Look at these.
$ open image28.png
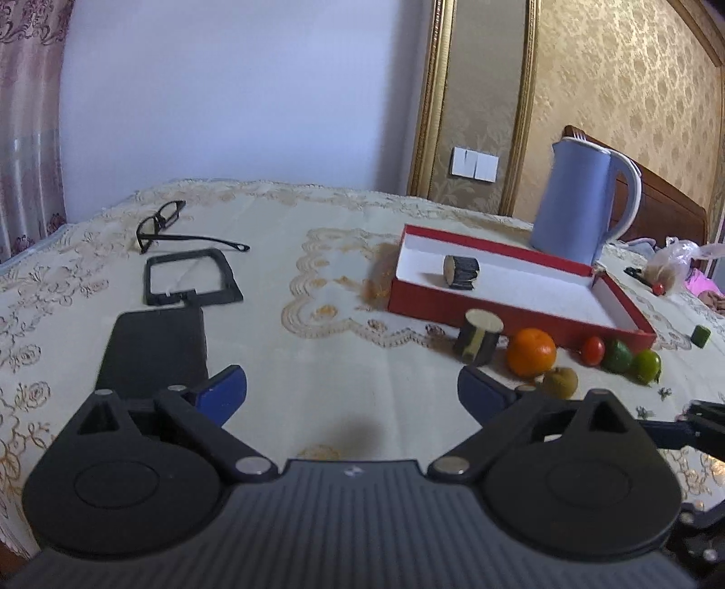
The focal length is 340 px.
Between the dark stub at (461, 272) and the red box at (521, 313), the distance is 3.7 inches.
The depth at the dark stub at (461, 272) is 13.9 inches.
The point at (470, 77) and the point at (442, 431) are 41.3 inches apart.
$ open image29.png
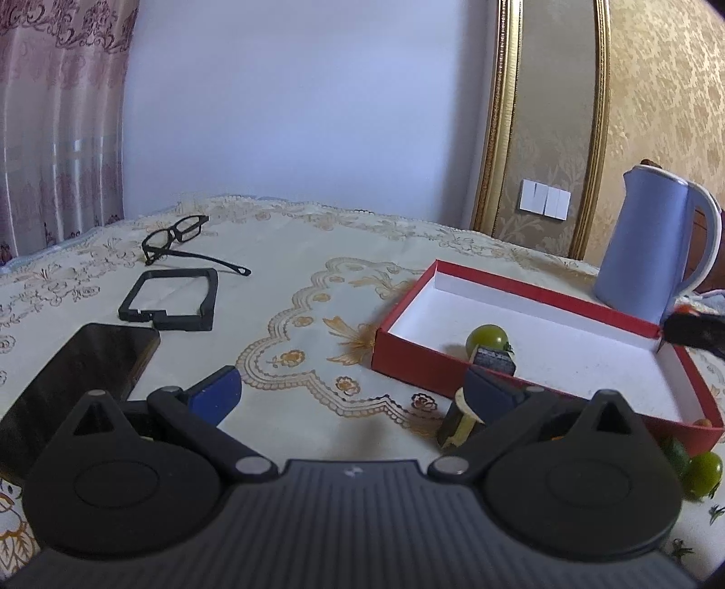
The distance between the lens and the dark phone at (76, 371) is 6.5 inches.
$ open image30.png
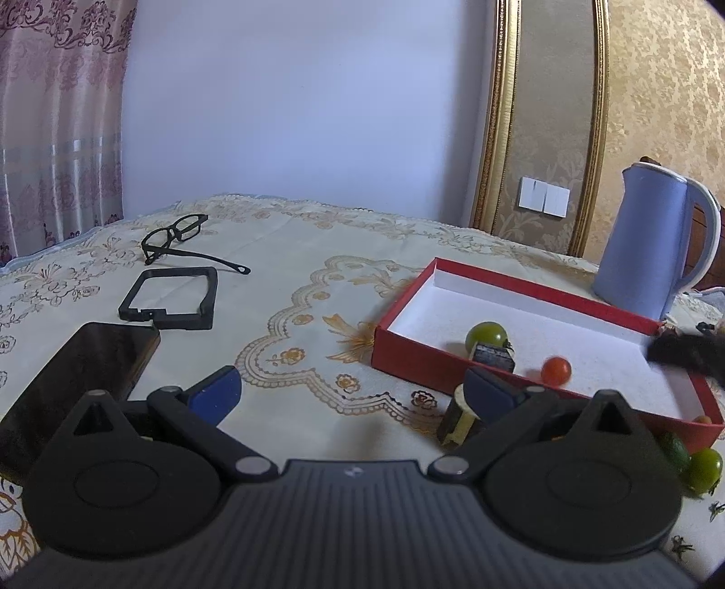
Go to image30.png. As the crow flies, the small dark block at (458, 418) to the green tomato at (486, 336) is 3.5 inches.
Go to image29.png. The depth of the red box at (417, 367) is 8.6 inches.
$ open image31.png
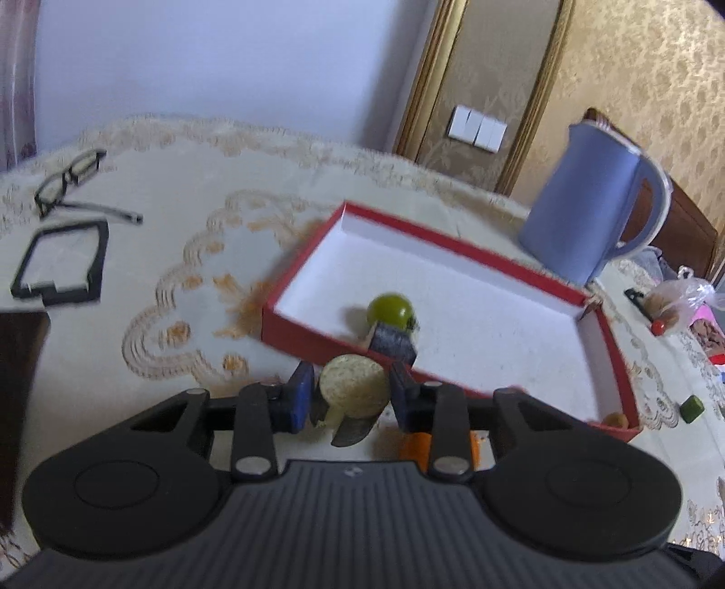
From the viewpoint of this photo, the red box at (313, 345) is 7.9 inches away.
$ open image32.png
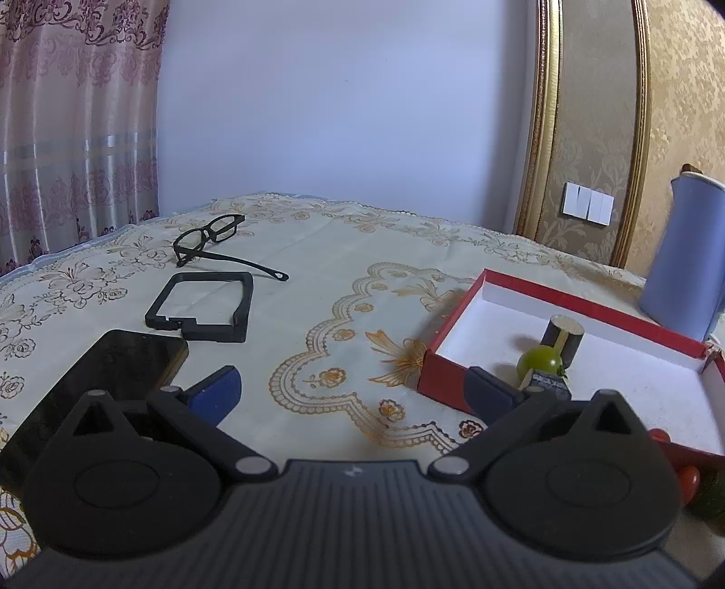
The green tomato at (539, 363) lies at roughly 7.9 inches from the camera.
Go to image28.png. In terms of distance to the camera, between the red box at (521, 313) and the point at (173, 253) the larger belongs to the point at (173, 253).
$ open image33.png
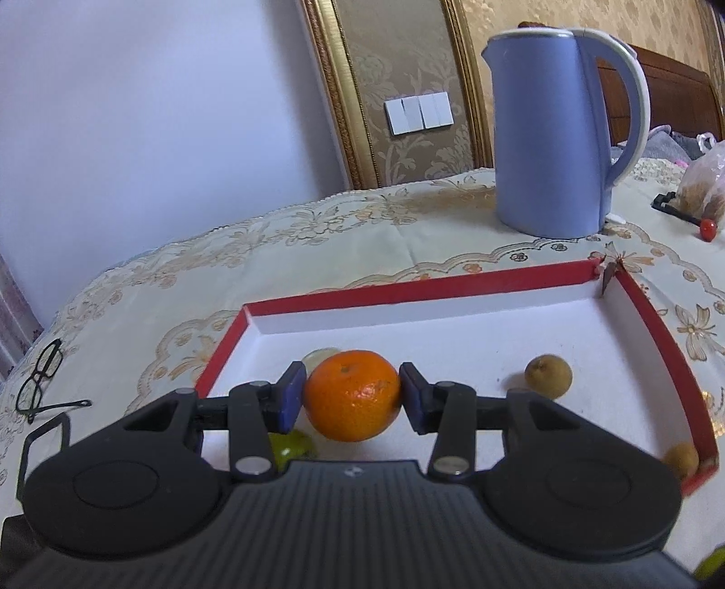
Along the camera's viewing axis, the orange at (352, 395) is 4.7 inches out.
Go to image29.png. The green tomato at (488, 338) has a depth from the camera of 9.2 inches.
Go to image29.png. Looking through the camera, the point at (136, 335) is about 8.5 inches away.
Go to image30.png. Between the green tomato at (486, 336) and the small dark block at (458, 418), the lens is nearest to the small dark block.
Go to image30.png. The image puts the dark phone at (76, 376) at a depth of 6.4 inches.
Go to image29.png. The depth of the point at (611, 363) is 10.3 inches.
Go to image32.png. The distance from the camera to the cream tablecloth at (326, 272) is 15.0 inches.
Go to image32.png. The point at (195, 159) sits 39.7 inches from the camera.
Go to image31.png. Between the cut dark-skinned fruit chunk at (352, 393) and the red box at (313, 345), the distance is 3.1 inches.
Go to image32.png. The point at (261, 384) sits 8.1 inches from the camera.
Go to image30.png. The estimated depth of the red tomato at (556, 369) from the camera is 8.8 inches.
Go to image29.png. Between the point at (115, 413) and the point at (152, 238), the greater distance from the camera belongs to the point at (152, 238).
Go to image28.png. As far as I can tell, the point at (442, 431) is 7.4 inches from the camera.
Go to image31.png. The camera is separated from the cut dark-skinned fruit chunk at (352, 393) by 5.0 inches.
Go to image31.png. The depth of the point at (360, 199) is 17.3 inches.
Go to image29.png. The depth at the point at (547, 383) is 9.2 inches.
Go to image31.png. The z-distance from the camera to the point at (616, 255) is 15.0 inches.
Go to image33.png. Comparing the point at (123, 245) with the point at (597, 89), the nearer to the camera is the point at (597, 89).
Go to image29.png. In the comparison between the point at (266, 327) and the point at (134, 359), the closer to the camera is the point at (134, 359).
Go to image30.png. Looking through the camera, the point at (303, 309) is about 12.0 inches away.
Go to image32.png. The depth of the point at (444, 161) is 35.2 inches.
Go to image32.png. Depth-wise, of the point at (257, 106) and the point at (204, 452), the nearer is the point at (204, 452).
